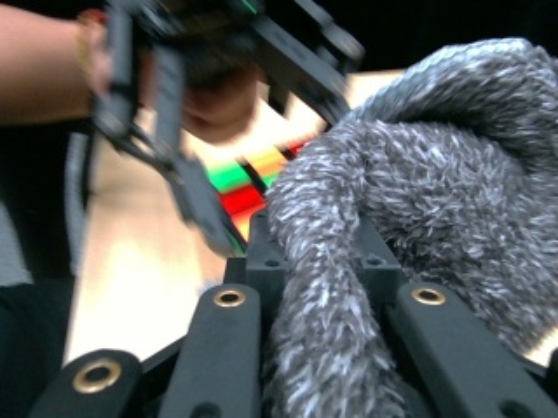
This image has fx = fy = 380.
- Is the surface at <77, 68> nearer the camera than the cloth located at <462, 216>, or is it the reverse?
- That would be the cloth located at <462, 216>.
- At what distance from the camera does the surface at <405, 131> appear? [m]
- I'd estimate 0.090 metres.
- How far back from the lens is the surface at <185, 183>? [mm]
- The camera is 140 millimetres from the surface at <185, 183>.
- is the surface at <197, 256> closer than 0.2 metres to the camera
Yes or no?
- No.
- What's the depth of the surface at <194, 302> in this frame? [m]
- About 0.248 metres.
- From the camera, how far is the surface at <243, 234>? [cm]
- 13.9 centimetres from the camera.
